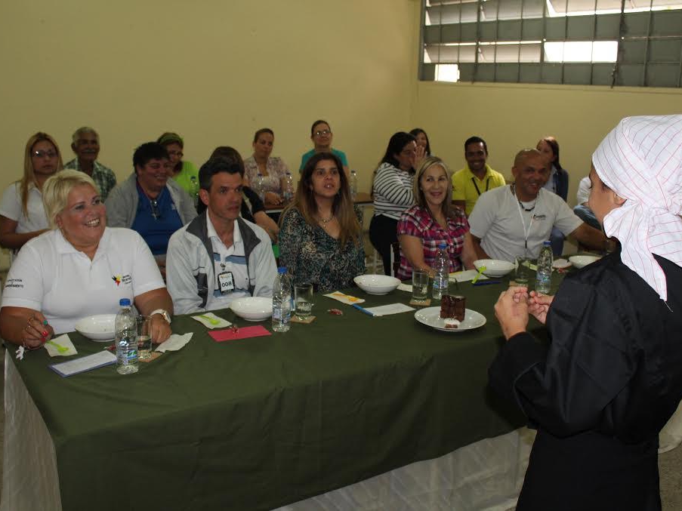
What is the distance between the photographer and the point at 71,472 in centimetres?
157

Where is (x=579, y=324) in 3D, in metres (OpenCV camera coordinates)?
(0.47, 0.14, 1.24)

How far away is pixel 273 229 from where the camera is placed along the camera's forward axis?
4.96 meters

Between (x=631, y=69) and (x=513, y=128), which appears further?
(x=513, y=128)

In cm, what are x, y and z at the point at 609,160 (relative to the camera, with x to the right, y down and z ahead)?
(54, -19, 128)

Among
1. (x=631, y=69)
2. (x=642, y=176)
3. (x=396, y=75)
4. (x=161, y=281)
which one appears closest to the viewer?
(x=642, y=176)

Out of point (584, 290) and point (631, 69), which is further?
point (631, 69)

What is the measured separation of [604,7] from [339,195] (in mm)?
4138

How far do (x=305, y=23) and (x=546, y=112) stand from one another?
2.91 m

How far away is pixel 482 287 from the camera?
3090mm

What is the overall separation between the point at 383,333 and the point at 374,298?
474 millimetres

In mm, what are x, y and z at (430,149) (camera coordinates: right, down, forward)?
(1152, -1365, 8101)

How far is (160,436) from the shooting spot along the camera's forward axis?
1.69 m

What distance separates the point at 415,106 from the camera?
834 cm

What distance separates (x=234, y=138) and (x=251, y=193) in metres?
1.92

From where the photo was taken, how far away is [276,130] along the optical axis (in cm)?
734

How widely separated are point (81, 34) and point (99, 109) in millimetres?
706

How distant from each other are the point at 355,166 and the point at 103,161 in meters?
3.06

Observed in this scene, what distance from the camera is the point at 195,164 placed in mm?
6821

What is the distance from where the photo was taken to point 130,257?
2.60 meters

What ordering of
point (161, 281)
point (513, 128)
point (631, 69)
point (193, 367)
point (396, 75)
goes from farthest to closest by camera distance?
point (396, 75), point (513, 128), point (631, 69), point (161, 281), point (193, 367)

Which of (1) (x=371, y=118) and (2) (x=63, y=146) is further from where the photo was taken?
(1) (x=371, y=118)

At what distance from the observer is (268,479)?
74.5 inches
